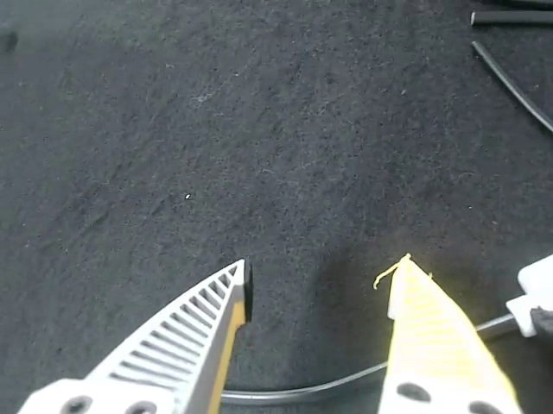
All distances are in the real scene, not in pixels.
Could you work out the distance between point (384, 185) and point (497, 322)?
Roughly 6.2 cm.
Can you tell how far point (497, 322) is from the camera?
Roughly 13.6 cm.
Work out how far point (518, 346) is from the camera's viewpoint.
Roughly 13.3 cm.
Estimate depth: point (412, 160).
15.9 cm or so.
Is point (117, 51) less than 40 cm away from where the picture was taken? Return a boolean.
True
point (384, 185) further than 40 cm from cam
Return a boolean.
False
